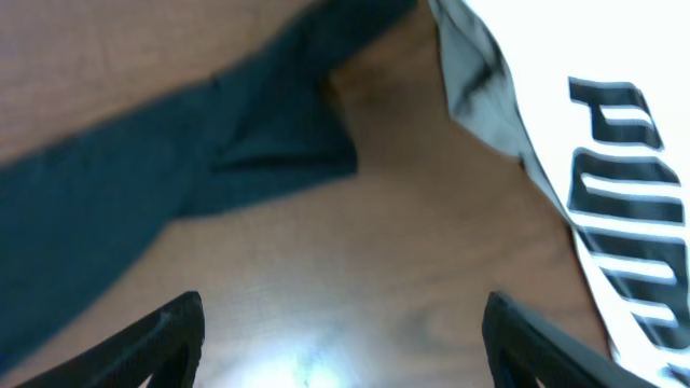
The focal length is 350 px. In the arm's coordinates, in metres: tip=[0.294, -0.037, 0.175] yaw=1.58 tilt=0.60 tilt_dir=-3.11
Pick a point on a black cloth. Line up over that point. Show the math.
Black cloth: pixel (240, 140)
Where the gripper would land: (347, 275)
Offset right in the picture ≈ -0.089 m
Offset up in the picture ≈ 0.111 m
Picture right, in the arm's axes = (cos(yaw), sin(yaw)) = (cos(1.58), sin(1.58)) = (-0.009, 1.000)
Picture up, in the arm's axes = (-sin(yaw), cos(yaw)) = (-1.000, -0.009)
Move = offset right × picture right + offset up × picture up = -0.089 × (-0.009, 1.000) + 0.111 × (-1.000, -0.009) = (-0.110, -0.090) m
New position = tip + move = (0.294, -0.037) + (-0.110, -0.090) = (0.184, -0.127) m
Length of the move = √((-0.110)² + (-0.090)²) = 0.142 m
Lined up before the move (within 0.02 m)? 0.142 ≥ 0.02, so no
